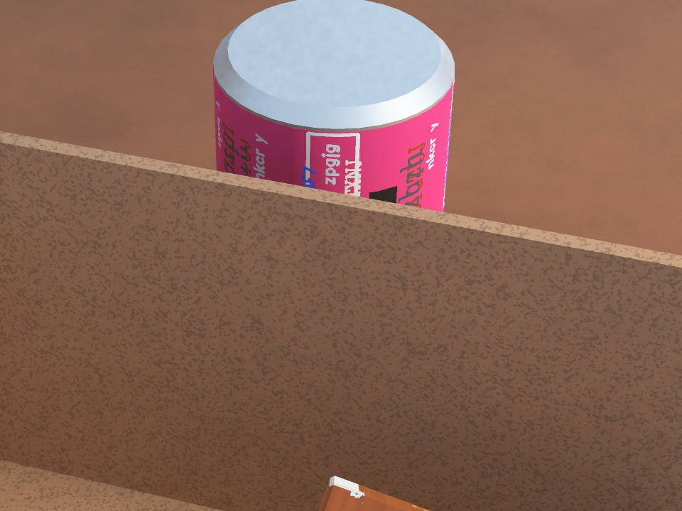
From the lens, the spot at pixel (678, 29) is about 67.1 cm away.
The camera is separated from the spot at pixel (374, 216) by 36.0 cm.
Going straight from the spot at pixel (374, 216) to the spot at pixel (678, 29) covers 35.3 cm.
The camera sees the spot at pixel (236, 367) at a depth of 40.3 cm.
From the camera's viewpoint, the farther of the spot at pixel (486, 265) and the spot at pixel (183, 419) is the spot at pixel (183, 419).
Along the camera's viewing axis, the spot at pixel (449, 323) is 37.4 cm out.
